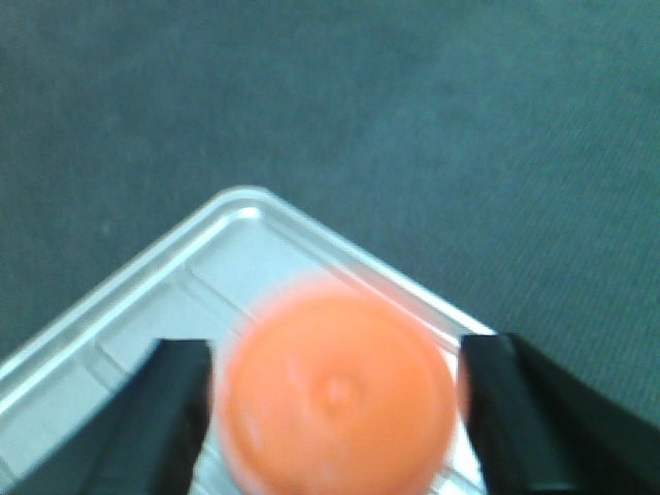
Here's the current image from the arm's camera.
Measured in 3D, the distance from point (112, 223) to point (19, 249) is 40 millimetres.
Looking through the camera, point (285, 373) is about 128 millimetres away.
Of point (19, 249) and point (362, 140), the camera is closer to point (19, 249).
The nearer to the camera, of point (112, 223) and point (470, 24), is point (112, 223).
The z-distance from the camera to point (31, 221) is 234 millimetres.
